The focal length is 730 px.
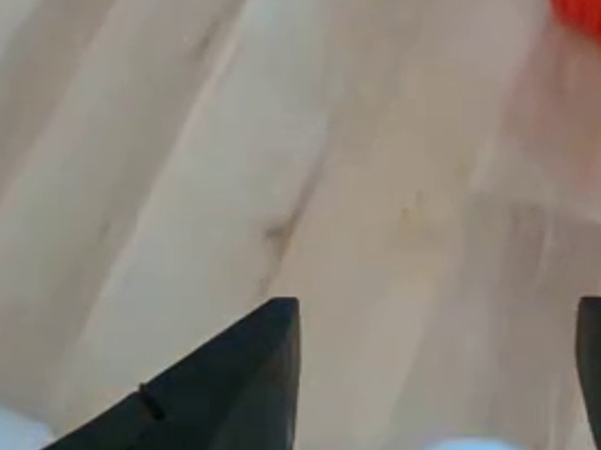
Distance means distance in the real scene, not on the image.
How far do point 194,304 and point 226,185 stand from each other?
3.8 cm

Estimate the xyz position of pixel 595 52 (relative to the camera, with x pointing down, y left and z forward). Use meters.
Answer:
(-0.056, -0.095, 0.226)

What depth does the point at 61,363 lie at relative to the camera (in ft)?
0.67

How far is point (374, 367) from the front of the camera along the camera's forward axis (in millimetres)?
195

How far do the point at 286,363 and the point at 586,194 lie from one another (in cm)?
14.5

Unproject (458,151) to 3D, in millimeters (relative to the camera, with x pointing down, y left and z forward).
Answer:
(-22, -48, 219)

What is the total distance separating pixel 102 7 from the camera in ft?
0.85

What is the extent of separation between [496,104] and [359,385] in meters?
0.10

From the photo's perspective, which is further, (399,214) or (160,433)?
(399,214)

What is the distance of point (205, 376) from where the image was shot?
0.08m

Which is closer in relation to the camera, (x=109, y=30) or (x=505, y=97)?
(x=505, y=97)

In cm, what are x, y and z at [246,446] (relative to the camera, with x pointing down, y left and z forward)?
(2.3, 0.5, 7.7)

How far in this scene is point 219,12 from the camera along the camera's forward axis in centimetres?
25.4

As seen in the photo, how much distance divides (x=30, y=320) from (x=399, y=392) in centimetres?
10.3

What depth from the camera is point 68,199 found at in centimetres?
22.7

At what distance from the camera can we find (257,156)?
0.748 feet

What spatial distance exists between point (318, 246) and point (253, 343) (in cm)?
12.4

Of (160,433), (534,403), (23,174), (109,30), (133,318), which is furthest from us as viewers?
(109,30)

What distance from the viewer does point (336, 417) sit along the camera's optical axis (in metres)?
0.19

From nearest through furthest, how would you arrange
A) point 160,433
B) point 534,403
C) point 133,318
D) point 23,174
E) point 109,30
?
point 160,433
point 534,403
point 133,318
point 23,174
point 109,30

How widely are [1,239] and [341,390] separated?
0.359ft

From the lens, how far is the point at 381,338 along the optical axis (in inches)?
7.80

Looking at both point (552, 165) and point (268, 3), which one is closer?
point (552, 165)
